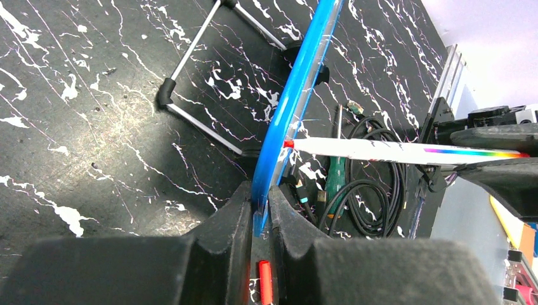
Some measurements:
Operator: Should the photographer's focus distance for the green-handled screwdriver at pixel (x=335, y=183) be set farther or nearer compared with that for the marker at pixel (x=353, y=149)?
Robot: farther
Operator: If you set aside whichever of the marker at pixel (x=353, y=149) and the green-handled screwdriver at pixel (x=335, y=183) is farther from the camera, is the green-handled screwdriver at pixel (x=335, y=183) what remains?
Robot: no
Operator: Would the marker at pixel (x=353, y=149) sit on the left once the photo is rotated through 180 degrees?
Robot: yes
